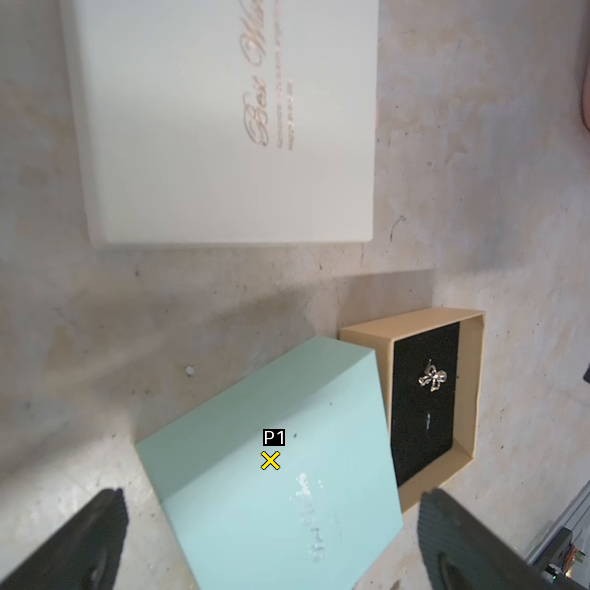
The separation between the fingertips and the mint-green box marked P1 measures 1.3 cm.
